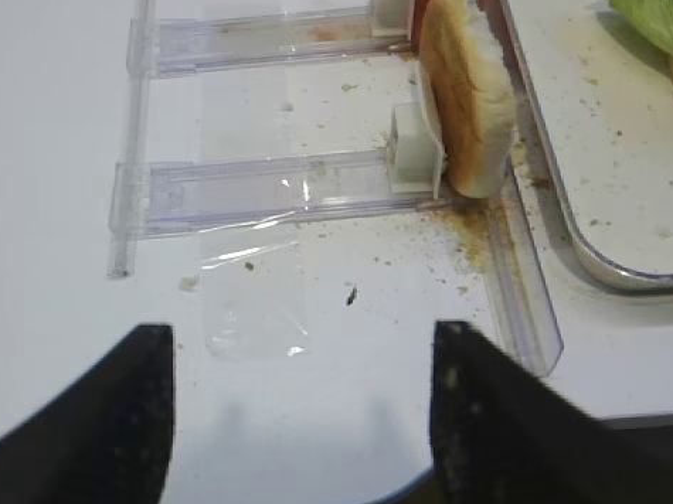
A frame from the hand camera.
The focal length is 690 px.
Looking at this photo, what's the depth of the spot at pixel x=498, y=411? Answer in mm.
89 millimetres from the camera.

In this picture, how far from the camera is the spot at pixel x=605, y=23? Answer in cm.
Close to 37.6 centimetres.

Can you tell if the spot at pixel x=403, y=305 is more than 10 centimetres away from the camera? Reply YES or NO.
YES

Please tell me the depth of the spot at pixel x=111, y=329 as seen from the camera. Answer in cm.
Estimated at 29.7 centimetres.

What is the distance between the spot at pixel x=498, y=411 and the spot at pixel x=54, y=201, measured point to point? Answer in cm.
My estimate is 29.2 centimetres.

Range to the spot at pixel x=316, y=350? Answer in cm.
Maybe 29.1 centimetres.

